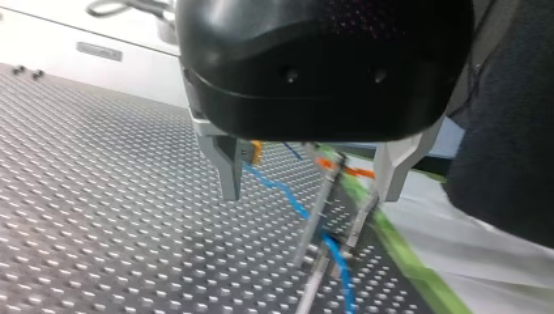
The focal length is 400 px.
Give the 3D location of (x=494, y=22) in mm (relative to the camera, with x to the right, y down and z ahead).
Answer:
(607, -417, 1135)

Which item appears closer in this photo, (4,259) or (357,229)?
(357,229)

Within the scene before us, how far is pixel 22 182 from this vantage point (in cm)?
38.1

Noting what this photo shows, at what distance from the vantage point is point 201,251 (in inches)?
14.40

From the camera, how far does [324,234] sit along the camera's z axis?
0.651 ft

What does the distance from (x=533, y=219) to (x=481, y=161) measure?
144 millimetres

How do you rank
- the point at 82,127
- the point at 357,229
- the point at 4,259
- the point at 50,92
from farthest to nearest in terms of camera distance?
the point at 50,92 > the point at 82,127 > the point at 4,259 > the point at 357,229

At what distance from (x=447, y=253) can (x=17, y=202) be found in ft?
1.66

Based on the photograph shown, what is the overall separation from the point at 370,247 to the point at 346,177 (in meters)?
0.24

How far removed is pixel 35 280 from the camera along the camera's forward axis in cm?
27.7

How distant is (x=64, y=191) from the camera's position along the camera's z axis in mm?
388

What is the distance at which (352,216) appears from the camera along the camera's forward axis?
0.55 meters

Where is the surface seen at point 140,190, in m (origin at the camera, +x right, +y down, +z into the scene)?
(-0.155, 0.023, 0.437)

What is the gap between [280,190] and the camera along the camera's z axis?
55.7 centimetres

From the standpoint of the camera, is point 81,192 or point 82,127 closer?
point 81,192

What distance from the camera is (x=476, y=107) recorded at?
2.797 ft

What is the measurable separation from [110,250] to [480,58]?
1.19 metres
